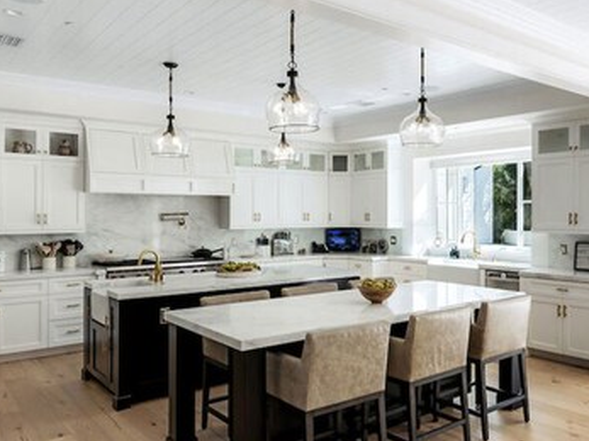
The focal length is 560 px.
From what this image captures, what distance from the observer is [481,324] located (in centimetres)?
357

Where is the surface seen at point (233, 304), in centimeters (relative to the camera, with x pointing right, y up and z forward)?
(-38, -54, 376)

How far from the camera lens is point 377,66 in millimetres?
4981

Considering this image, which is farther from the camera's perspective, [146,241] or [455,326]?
[146,241]

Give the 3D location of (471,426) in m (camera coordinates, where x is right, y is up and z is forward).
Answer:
(1.21, -1.41, 3.70)

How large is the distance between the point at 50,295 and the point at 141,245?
3.88ft

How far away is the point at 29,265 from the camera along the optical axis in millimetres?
6353

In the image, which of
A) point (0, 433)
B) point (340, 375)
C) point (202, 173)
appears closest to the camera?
point (340, 375)

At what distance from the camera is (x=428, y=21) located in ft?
9.90

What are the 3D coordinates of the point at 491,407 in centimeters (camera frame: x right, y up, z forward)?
(128, -122, 349)

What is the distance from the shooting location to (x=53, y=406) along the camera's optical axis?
4603mm

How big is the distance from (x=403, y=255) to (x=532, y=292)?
2546mm

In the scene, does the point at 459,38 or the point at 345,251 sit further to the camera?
the point at 345,251

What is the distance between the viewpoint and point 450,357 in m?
3.30

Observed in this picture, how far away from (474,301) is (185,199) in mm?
4493

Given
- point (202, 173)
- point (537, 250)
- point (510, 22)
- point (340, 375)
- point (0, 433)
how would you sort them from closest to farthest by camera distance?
point (340, 375) < point (510, 22) < point (0, 433) < point (537, 250) < point (202, 173)

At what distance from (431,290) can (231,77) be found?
291 centimetres

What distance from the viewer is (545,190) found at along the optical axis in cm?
542

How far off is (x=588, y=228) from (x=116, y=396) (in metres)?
4.31

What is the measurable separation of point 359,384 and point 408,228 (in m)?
5.04

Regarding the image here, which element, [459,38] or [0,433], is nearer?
[459,38]

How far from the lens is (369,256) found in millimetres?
7685

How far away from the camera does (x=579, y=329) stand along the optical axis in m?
4.89
